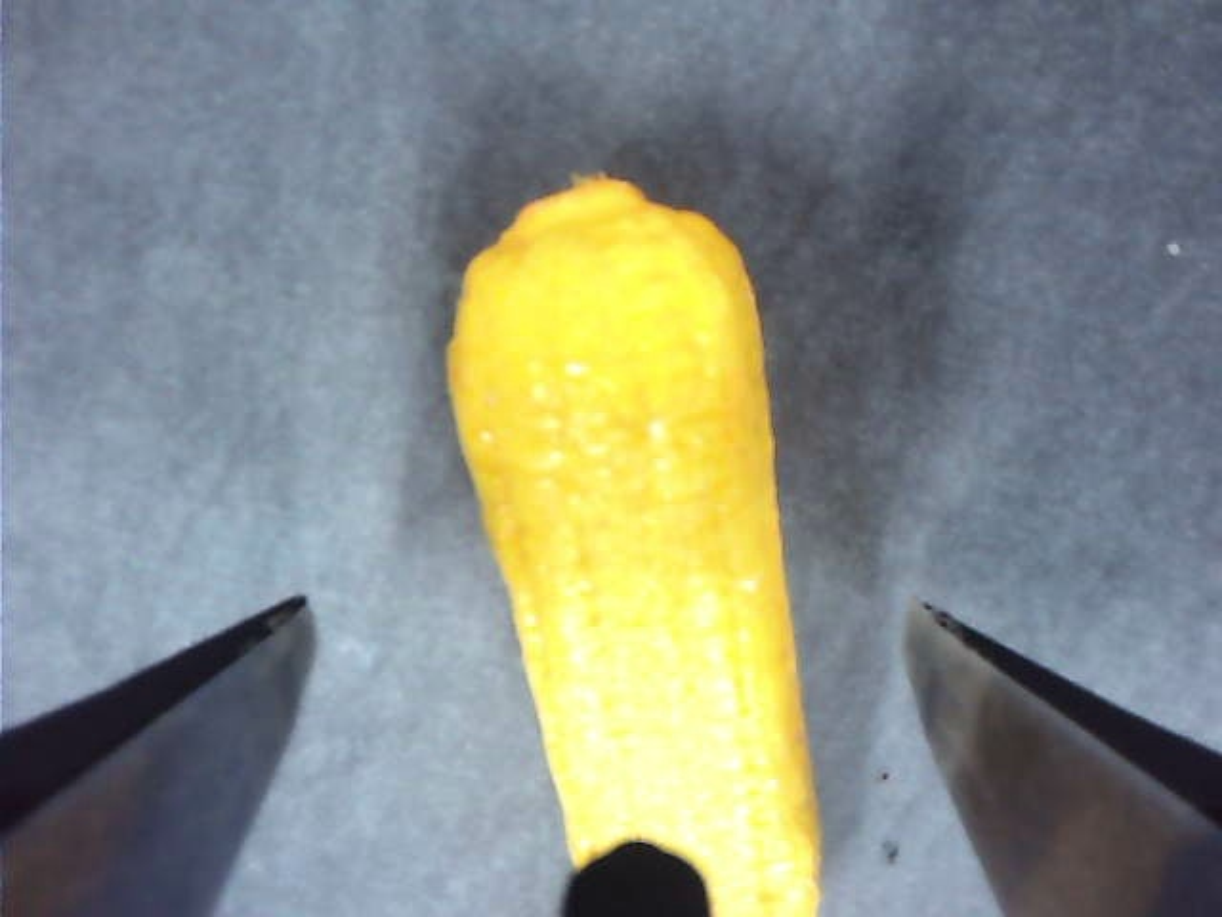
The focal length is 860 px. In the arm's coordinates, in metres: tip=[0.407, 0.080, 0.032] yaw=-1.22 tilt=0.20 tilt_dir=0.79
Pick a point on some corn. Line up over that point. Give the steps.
Corn: pixel (640, 574)
Where the gripper would land: (625, 621)
Error right in the picture ≈ 0.004 m
Error up in the picture ≈ 0.016 m
Picture right, in the arm's axes = (cos(yaw), sin(yaw)) = (cos(-1.22), sin(-1.22)) = (0.344, -0.939)
Picture up, in the arm's axes = (-sin(yaw), cos(yaw)) = (0.939, 0.344)
Move = error right · picture right + error up · picture up = 0.004 · (0.344, -0.939) + 0.016 · (0.939, 0.344) = (0.016, 0.002) m
Goal = tip + move = (0.407, 0.080) + (0.016, 0.002) = (0.423, 0.082) m
Distance to move = √(0.016² + 0.002²) = 0.016 m
Already lined up (within 0.02 m)? 0.016 < 0.02, so yes
